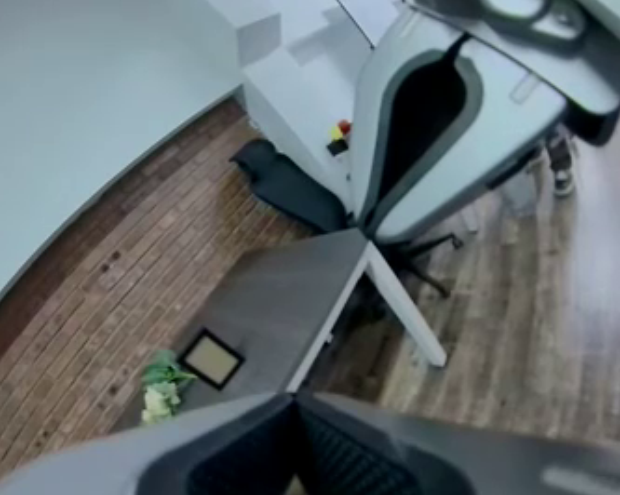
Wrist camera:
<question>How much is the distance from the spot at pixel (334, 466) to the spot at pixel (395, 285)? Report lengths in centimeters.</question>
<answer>89.3 centimeters</answer>
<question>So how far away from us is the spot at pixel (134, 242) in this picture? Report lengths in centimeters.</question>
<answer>110.0 centimeters</answer>
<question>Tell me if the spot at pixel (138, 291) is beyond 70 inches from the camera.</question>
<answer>no</answer>
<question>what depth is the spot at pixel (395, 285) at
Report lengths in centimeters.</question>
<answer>92.4 centimeters</answer>
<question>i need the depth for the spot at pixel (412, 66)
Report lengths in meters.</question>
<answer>0.119 meters</answer>
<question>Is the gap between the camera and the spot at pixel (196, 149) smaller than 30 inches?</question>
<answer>no</answer>
